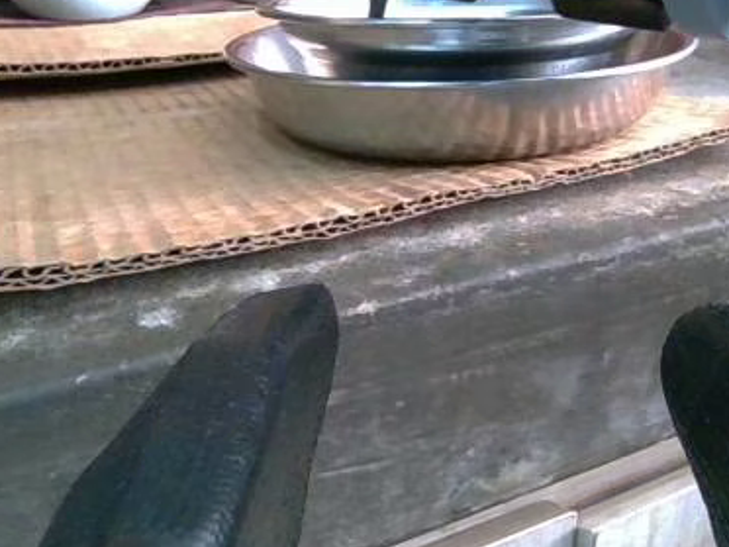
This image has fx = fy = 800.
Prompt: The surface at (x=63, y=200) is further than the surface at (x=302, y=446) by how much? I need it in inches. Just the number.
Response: 5.5

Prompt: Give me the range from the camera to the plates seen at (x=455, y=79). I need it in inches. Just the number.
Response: 8.9

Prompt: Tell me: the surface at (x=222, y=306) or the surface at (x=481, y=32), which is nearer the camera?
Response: surface at (x=222, y=306)

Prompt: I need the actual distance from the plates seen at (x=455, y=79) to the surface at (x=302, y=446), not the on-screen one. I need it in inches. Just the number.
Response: 6.4

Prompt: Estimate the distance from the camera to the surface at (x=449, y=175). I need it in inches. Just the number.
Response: 8.8

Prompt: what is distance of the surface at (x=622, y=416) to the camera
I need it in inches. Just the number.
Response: 8.9

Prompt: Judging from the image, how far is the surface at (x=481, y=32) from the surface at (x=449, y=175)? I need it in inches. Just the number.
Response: 1.6

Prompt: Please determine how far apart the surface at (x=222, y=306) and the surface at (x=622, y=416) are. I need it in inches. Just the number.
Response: 4.7

